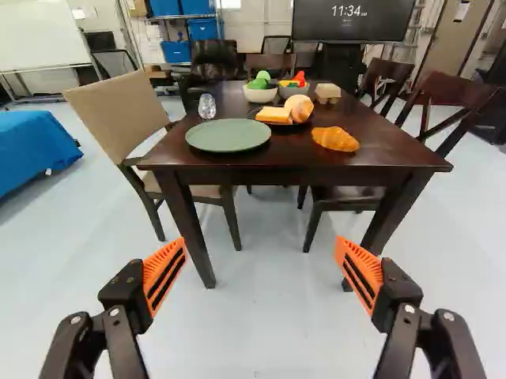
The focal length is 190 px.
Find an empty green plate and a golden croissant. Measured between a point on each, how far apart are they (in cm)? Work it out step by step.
Empty green plate: at (228, 135), depth ≈ 57.7 cm
Golden croissant: at (334, 140), depth ≈ 49.6 cm
Gap across the image ≈ 29.7 cm
Depth gap = 57.7 - 49.6 = 8.1 cm
Straight-line distance = sqrt(gap across the image^2 + depth gap^2) = sqrt(29.7^2 + 8.1^2) = 30.8 cm
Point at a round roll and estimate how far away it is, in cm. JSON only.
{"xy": [299, 107], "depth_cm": 62.5}
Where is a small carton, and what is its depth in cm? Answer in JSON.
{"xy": [328, 92], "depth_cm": 83.2}
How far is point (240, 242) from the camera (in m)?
1.02
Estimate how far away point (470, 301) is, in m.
0.85
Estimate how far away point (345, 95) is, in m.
0.98
